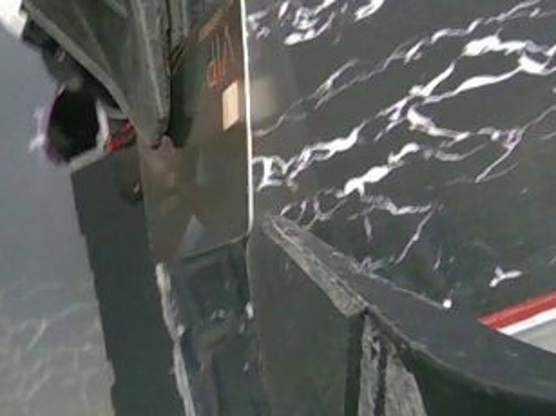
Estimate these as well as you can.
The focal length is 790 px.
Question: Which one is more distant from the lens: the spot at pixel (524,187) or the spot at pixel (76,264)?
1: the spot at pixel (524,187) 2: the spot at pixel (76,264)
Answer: 2

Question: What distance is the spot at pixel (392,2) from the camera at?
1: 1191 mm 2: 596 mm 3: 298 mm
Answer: 2

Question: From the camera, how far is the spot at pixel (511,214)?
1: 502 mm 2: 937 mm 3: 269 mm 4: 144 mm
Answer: 1

